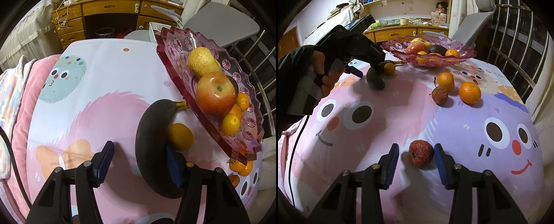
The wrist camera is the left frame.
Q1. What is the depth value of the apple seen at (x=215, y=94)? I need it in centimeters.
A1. 10.8cm

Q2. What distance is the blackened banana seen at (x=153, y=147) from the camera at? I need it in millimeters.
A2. 105mm

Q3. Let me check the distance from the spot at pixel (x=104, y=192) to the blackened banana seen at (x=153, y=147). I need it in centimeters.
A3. 8.5cm

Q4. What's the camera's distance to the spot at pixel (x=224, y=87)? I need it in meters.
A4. 0.103m

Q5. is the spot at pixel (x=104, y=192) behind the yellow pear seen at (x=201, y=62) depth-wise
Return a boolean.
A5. false

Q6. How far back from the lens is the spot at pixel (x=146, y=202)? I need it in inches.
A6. 4.1in

